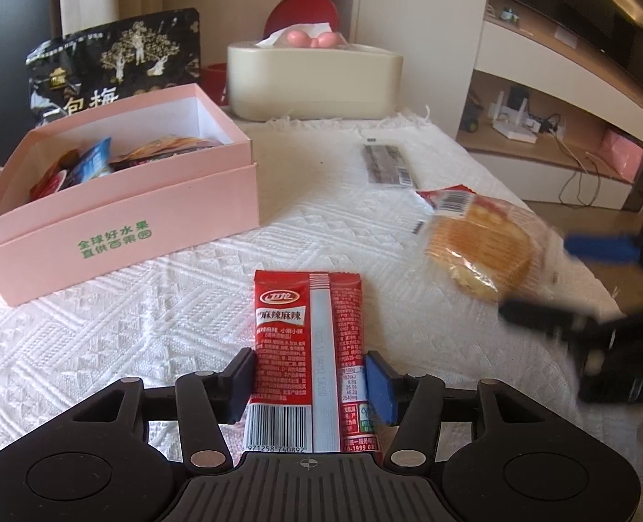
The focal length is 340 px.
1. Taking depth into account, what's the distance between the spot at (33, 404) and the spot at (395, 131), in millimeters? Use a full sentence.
The spot at (395, 131) lies at a distance from the spot at (33, 404) of about 457 mm.
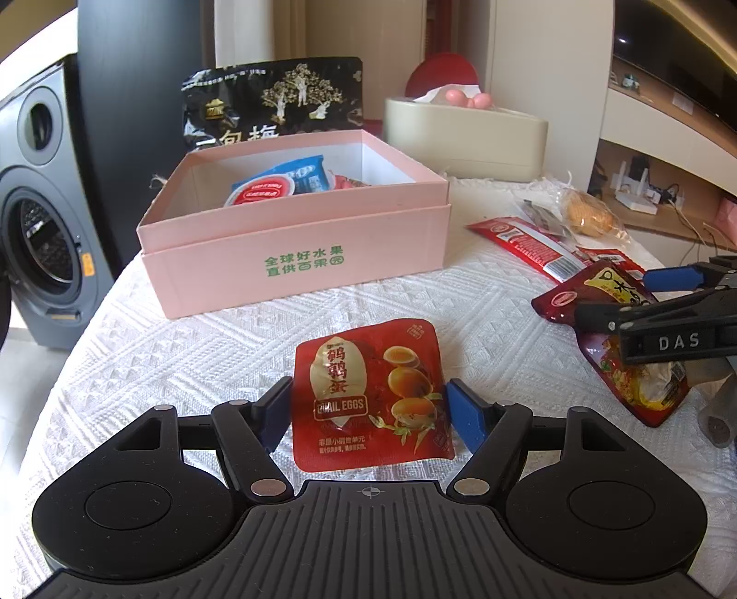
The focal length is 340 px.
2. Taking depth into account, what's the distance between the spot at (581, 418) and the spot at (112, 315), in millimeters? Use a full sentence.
The spot at (112, 315) lies at a distance from the spot at (581, 418) of about 279 mm.
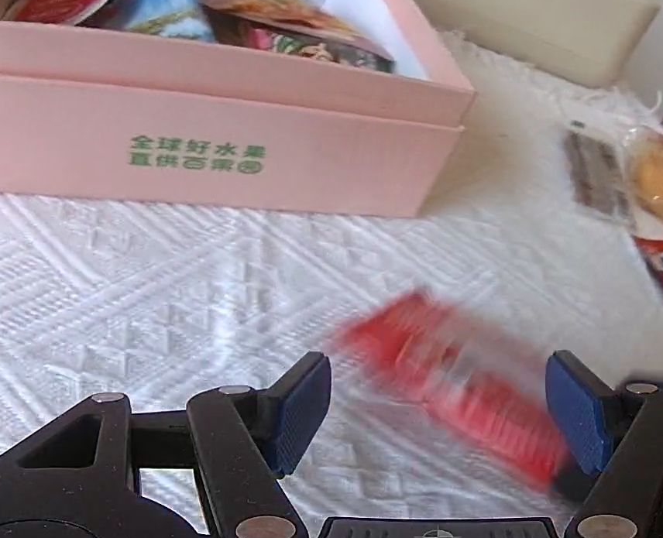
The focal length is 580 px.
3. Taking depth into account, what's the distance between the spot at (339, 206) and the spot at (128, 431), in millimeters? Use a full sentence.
The spot at (128, 431) lies at a distance from the spot at (339, 206) of about 157 mm.
